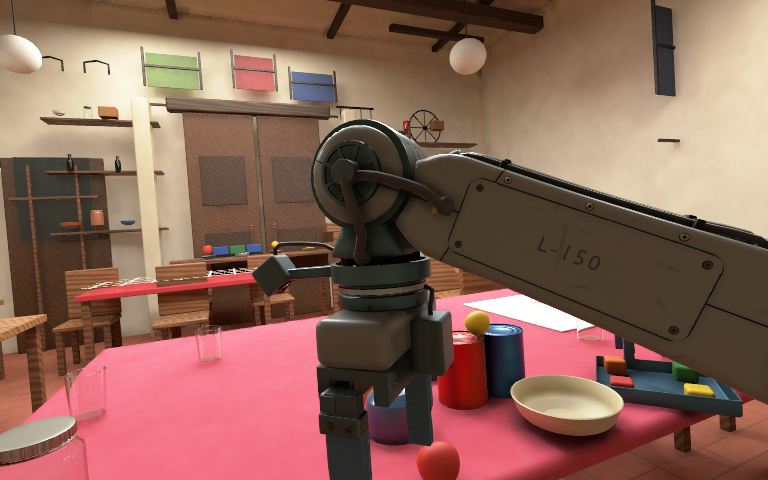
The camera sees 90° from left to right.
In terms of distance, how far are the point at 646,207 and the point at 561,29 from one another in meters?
6.232

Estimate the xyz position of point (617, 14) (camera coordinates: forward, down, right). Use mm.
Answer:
(4524, -2645, 2739)

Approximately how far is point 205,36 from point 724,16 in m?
5.830

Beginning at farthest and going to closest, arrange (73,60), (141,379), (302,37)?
(302,37) > (73,60) > (141,379)

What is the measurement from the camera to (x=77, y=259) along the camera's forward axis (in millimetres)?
4524

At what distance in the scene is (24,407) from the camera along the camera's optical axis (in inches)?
111.08

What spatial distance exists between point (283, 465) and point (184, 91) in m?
5.619

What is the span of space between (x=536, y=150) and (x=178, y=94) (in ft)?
16.707

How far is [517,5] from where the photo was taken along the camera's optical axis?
5451 millimetres

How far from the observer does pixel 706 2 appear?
3.709m

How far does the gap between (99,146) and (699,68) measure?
669.3 cm

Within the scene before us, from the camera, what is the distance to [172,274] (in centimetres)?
370.2

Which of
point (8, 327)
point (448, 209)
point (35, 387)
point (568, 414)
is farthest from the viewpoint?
point (35, 387)

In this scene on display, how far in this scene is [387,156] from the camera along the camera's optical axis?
0.230 metres

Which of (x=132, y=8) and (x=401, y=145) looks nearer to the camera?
(x=401, y=145)

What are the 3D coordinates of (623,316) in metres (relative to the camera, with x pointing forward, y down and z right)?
(0.193, 0.038, 0.120)

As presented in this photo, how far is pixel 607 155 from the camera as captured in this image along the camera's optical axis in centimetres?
477.0

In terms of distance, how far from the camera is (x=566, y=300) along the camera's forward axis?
0.204 metres

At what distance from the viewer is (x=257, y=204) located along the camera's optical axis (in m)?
5.235

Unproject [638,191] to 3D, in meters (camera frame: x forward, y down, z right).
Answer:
(4.448, -0.559, 2.934)

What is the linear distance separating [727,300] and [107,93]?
240.34 inches

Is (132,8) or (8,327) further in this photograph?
(132,8)
